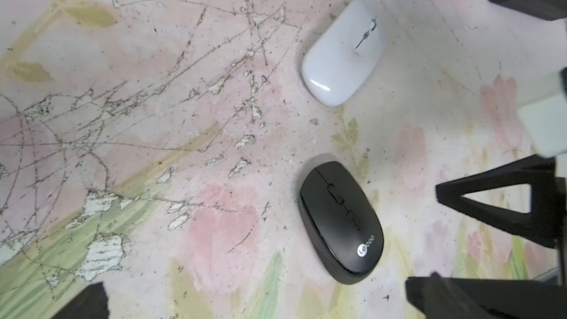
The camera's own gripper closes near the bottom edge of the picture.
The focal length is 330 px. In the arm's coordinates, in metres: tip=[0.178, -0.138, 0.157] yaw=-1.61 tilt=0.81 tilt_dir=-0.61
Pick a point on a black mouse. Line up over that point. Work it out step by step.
Black mouse: pixel (342, 224)
Spot straight below the gripper: (159, 233)
Offset right in the image ~ 0.138 m
Offset up in the image ~ -0.001 m
Image right, in the arm's axes = (cos(yaw), sin(yaw)) = (cos(-1.61), sin(-1.61)) = (-0.039, -0.999)
Image up, in the arm's axes = (-sin(yaw), cos(yaw)) = (0.999, -0.039)
Move = offset right * image right + offset up * image up = 0.138 * (-0.039, -0.999) + (-0.001) * (0.999, -0.039) = (-0.006, -0.138) m
Goal = tip + move = (0.178, -0.138) + (-0.006, -0.138) = (0.172, -0.276) m
Distance to move = sqrt((-0.006)**2 + (-0.138)**2) = 0.138 m
Lined up before moving (within 0.02 m)? 0.138 >= 0.02, so no
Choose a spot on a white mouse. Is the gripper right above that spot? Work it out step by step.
White mouse: pixel (342, 58)
Spot straight below the gripper: (159, 233)
Offset right in the image ~ 0.141 m
Offset up in the image ~ 0.130 m
Image right, in the arm's axes = (cos(yaw), sin(yaw)) = (cos(-1.61), sin(-1.61)) = (-0.039, -0.999)
Image up, in the arm's axes = (-sin(yaw), cos(yaw)) = (0.999, -0.039)
Move = offset right * image right + offset up * image up = 0.141 * (-0.039, -0.999) + 0.130 * (0.999, -0.039) = (0.124, -0.146) m
Goal = tip + move = (0.178, -0.138) + (0.124, -0.146) = (0.302, -0.284) m
Distance to move = sqrt(0.124**2 + (-0.146)**2) = 0.192 m
Lined up (within 0.02 m)? 0.192 >= 0.02, so no
